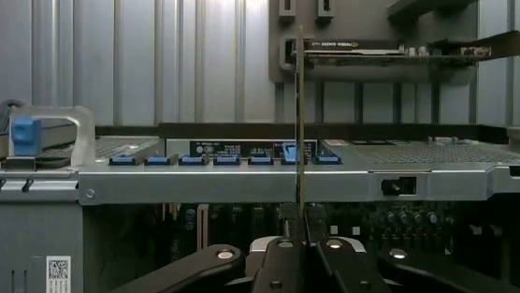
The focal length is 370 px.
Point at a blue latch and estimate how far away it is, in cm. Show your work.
Location: (27, 127)
Endpoints: (26, 117), (26, 155)
Size in the image = 155 - 117 = 38 px
Actual size ≈ 2.1 cm
Distance from the camera = focal length · actual size / size in the image = 370 · 2.1 / 38 = 20.4 cm
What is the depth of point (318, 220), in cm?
13.6
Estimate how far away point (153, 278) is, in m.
0.087
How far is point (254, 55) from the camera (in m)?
0.363
